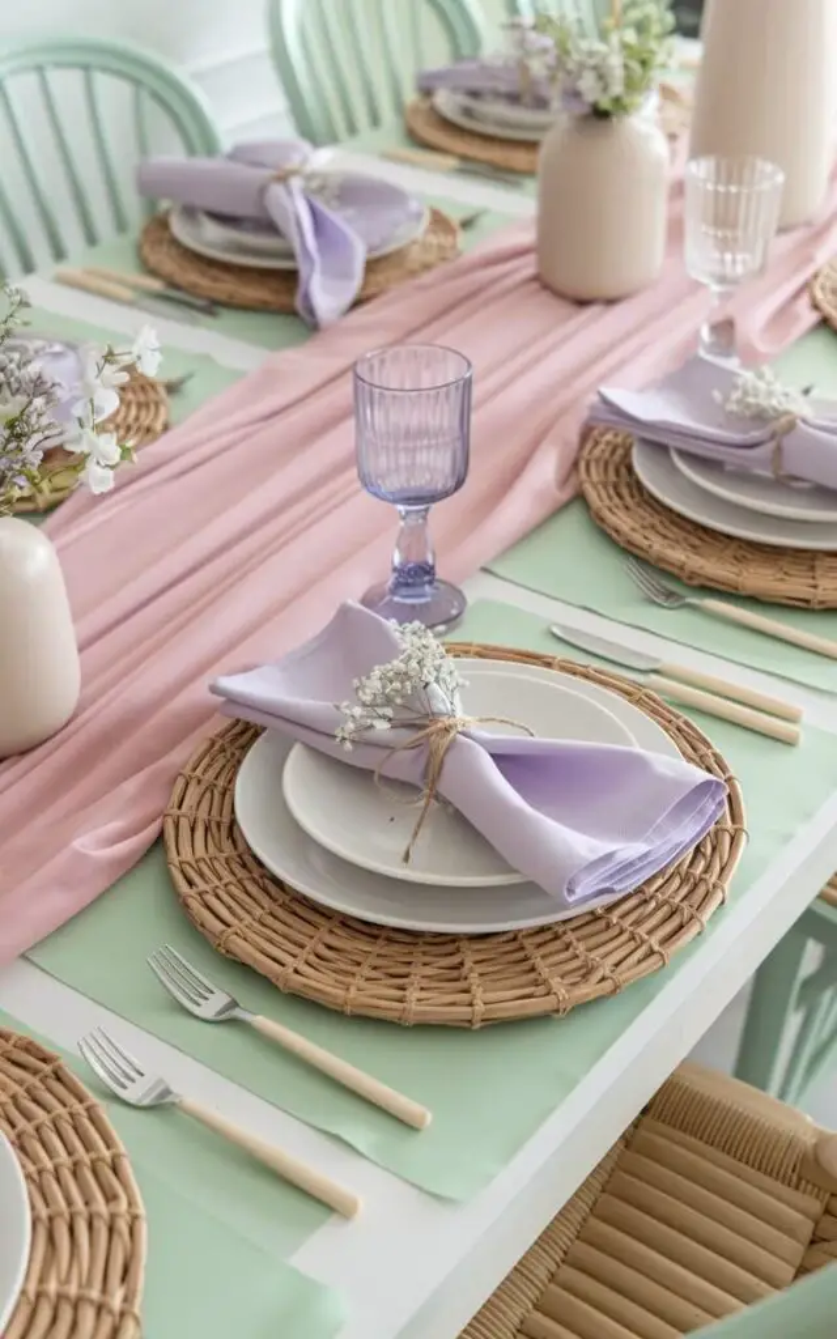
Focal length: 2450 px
### From this vantage point, how far off is the mint green placemat seen at (x=260, y=322)? Reply in plain English.
The depth is 2.13 m.

### please estimate depth for the folded napkin seen at (x=497, y=776)
Reply in plain English.
It's 1.45 m away.

### Under 0.7 m from the camera, the stainless steel fork seen at (x=165, y=1095)? Yes or no?
no

### Checking: how far is the woven rattan charger seen at (x=437, y=959) from my camera right now? Reply in plain English.
The woven rattan charger seen at (x=437, y=959) sits about 1.40 m away.

### What's the distance to the purple ribbed wine glass seen at (x=413, y=464) from the camera position? Reply in plain English.
Around 1.69 m.

